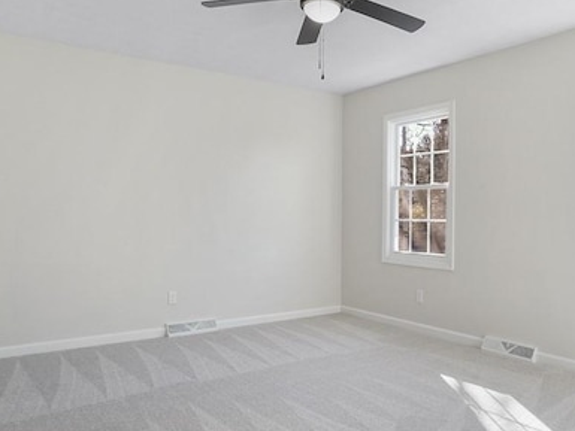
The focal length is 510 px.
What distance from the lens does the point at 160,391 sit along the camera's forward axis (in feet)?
11.6

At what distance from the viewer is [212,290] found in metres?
5.34

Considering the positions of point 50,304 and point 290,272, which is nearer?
point 50,304

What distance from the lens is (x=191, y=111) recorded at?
5.22 meters

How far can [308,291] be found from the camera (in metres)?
5.90

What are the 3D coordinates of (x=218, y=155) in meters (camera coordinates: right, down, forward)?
(-0.69, -0.62, 5.38)

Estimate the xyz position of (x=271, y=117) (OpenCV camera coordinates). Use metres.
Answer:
(-0.16, -1.09, 5.67)

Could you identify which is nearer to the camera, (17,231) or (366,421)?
(366,421)

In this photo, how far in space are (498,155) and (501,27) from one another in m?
1.09

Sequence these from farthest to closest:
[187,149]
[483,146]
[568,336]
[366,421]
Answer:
[187,149]
[483,146]
[568,336]
[366,421]

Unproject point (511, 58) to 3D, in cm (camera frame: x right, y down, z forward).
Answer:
(191, -134, 409)

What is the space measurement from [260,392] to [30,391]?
4.95 feet

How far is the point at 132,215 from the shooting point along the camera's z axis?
16.2 feet

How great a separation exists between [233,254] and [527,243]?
2953 mm

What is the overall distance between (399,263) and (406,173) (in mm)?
974

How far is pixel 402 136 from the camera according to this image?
5454mm

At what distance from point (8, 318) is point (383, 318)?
3439mm

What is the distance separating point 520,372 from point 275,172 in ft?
10.7

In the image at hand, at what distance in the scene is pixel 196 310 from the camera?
17.2 feet

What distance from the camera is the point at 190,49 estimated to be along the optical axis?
15.2ft

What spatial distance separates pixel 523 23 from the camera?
3558mm

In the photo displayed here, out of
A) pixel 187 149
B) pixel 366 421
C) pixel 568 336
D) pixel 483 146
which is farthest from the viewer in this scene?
pixel 187 149

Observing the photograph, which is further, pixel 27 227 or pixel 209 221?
pixel 209 221
